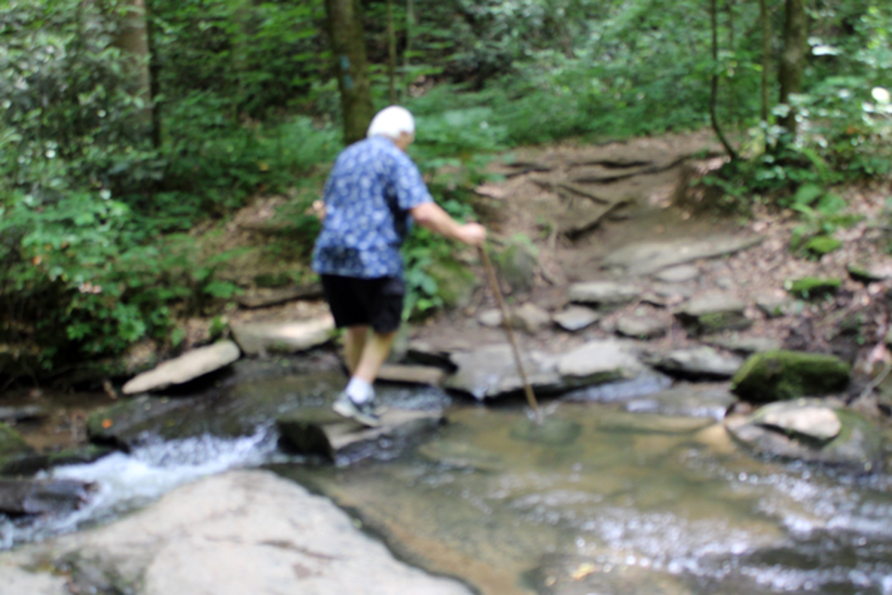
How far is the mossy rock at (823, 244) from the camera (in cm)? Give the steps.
Edges: (806, 252), (835, 238)
Actual size ≈ 30.3 cm
Size in pixels = √((835 - 806)² + (252 - 238)²) = 32 px
Focal length ≈ 620 px
Depth = focal length × actual size / size in pixels = 620 × 30.3 / 32 = 587.1 cm
